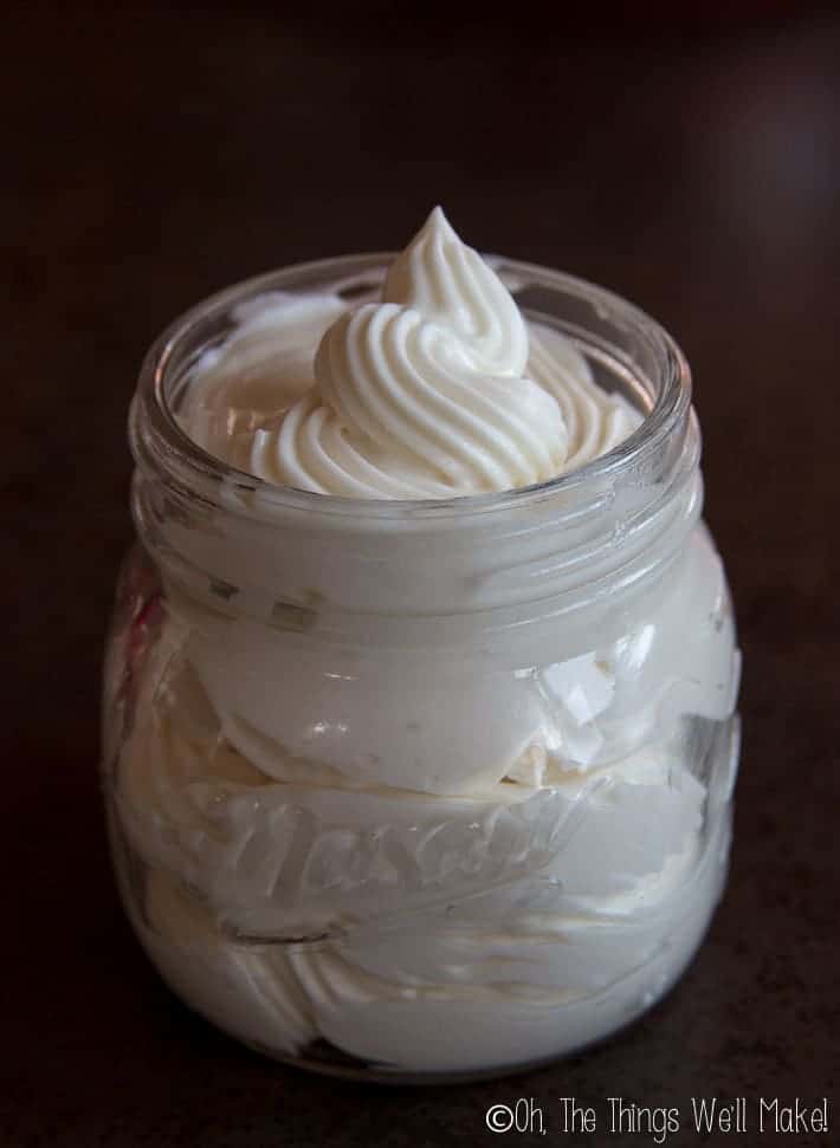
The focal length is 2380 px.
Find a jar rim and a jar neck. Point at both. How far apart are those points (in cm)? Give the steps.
Jar rim: at (219, 474), depth ~ 29.5 cm
Jar neck: at (419, 540), depth ~ 28.6 cm
Gap in the image plane ~ 2.6 cm
Depth gap = 29.5 - 28.6 = 0.9 cm
Distance = sqrt(gap in the image plane**2 + depth gap**2) = sqrt(2.6**2 + 0.9**2) = 2.8 cm
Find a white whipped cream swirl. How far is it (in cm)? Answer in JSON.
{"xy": [421, 390], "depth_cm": 30.0}
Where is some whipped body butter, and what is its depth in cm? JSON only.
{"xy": [418, 665], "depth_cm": 29.4}
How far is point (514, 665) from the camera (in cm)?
29.7
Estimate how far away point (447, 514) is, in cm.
28.6
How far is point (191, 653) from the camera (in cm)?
30.8
